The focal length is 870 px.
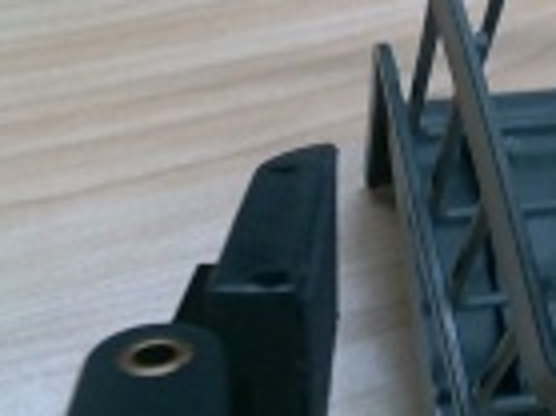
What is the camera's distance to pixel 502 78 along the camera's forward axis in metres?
0.246

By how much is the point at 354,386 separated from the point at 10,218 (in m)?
0.095

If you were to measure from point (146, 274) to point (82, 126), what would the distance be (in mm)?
48

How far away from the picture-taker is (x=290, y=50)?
0.823 ft

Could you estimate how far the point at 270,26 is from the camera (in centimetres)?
25.5

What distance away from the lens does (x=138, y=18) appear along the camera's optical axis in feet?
0.842

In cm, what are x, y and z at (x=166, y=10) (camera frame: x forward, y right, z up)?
(25.9, -3.2, 5.8)

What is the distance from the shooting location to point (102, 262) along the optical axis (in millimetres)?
219

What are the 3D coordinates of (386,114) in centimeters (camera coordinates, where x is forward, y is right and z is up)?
(19.6, 2.5, 2.1)

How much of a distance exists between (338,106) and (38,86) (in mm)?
82

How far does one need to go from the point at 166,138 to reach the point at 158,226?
0.087ft

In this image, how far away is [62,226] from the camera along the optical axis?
0.734 ft

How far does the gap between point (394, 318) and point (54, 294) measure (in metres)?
0.081

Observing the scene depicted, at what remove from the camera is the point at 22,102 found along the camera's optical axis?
24.2cm

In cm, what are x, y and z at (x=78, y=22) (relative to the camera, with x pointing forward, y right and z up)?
(25.6, -5.7, 5.4)

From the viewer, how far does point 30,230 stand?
0.223 m

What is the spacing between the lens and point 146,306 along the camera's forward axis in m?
0.213
